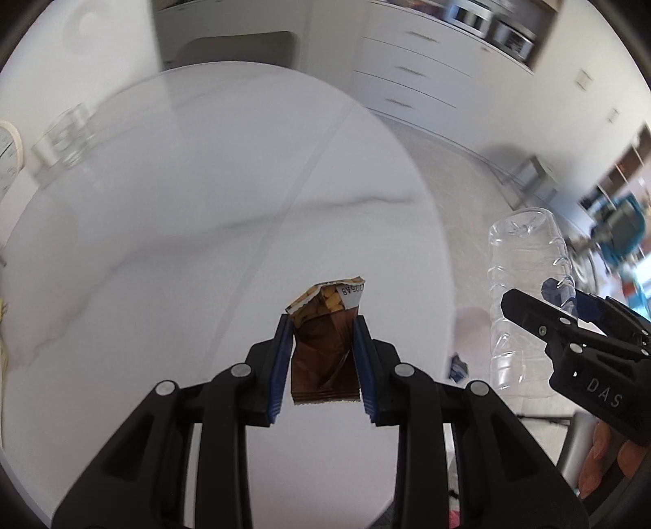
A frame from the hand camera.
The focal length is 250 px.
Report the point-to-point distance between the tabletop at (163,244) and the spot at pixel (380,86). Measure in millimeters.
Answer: 1878 mm.
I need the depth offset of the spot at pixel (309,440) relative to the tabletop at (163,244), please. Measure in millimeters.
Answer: -66 mm.
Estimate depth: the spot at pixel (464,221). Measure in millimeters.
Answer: 1316 mm.
